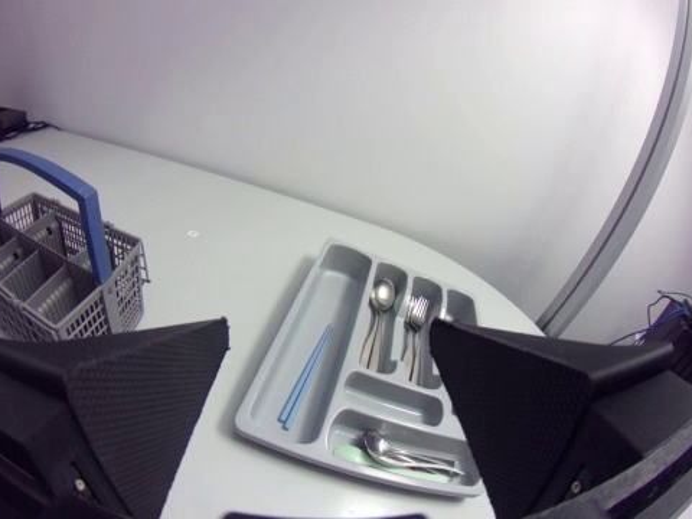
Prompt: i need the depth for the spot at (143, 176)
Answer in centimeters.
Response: About 62.7 centimeters

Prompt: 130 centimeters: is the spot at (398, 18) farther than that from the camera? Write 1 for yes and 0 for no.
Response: 0

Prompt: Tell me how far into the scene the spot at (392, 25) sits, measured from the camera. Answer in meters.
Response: About 0.549 meters

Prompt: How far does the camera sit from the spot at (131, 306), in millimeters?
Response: About 316 millimeters

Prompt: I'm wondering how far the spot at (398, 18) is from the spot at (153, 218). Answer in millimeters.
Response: About 633 millimeters

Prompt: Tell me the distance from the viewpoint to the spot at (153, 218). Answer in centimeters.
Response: About 52.6 centimeters

